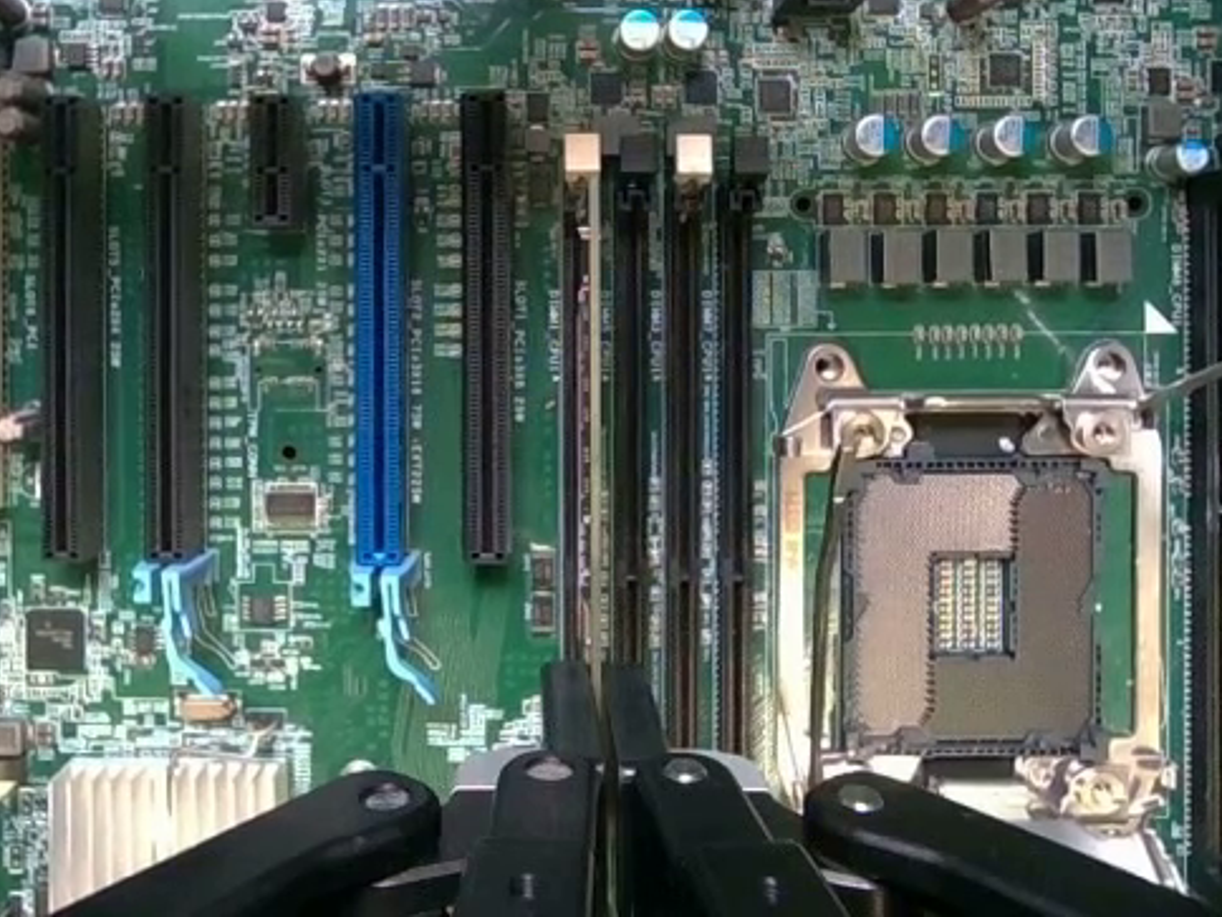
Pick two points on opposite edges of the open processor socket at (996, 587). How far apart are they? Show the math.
Real size: about 7.7 cm
Opposite edges: (780, 590), (1163, 586)
Size in the image = sqrt((1163 - 780)^2 + (590 - 586)^2) = 383 px
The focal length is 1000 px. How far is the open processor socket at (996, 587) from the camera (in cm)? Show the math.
Distance = focal length * real size / size in the image = 1000 * 7.7 / 383 = 20.1 cm
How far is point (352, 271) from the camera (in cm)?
19.8
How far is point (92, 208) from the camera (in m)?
0.196
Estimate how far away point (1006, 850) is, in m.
0.096
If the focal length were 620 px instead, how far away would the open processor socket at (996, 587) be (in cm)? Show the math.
Distance = focal length * real size / size in the image = 620 * 7.7 / 383 = 12.5 cm
